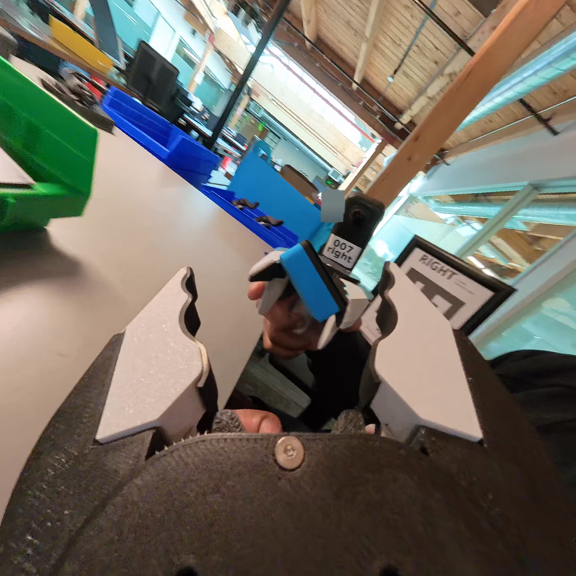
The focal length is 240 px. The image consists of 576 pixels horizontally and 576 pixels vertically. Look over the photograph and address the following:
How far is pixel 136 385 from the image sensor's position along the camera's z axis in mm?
68

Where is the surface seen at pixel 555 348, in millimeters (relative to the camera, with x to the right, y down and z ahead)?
(1595, 362, 1448)

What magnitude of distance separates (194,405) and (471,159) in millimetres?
5346

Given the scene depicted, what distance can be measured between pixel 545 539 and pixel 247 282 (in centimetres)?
37.5

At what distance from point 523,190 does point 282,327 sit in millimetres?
3360

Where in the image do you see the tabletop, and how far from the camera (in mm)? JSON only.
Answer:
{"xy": [140, 249], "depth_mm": 289}

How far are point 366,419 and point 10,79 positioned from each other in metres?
0.461

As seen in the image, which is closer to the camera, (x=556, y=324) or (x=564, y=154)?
(x=556, y=324)

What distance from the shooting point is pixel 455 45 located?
9.975 ft

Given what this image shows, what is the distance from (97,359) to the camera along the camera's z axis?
76 mm

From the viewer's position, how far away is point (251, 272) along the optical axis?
0.162m

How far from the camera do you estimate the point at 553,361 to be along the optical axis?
308 mm

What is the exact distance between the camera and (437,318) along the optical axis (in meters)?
0.088

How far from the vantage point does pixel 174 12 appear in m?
4.729

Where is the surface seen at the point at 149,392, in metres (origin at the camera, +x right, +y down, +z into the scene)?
(-0.038, 0.028, 0.066)

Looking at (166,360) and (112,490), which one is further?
(166,360)

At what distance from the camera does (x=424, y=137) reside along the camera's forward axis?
4.768 feet

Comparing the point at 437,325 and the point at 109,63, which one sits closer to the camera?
the point at 437,325
